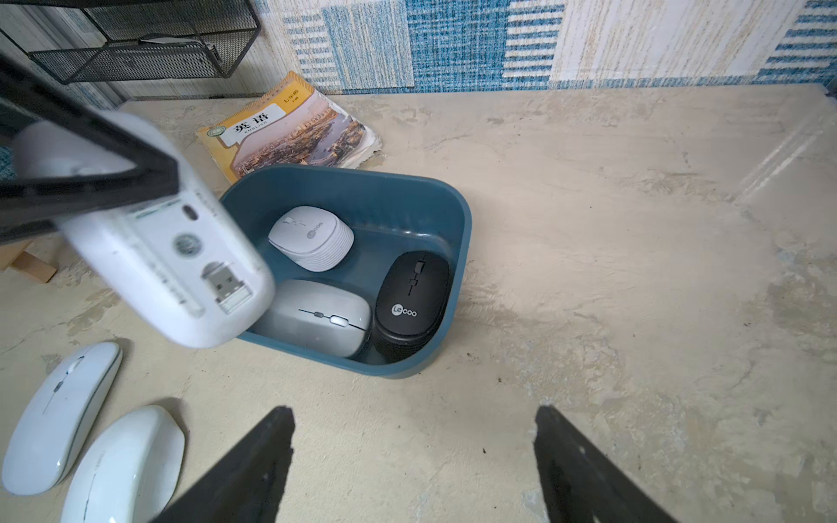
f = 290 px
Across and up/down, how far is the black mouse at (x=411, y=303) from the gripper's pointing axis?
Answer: 0.1 inches left, then 2.0 inches down.
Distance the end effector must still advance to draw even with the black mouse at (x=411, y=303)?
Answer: Approx. 5.4 inches.
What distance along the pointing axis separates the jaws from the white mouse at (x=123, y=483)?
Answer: Approx. 2.1 inches.
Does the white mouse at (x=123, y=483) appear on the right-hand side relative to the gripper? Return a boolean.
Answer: False
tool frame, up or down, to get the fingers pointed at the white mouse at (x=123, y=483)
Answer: Down.
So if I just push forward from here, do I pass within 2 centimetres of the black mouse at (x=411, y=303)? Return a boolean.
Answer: False
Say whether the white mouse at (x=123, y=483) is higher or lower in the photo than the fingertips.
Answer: Lower.
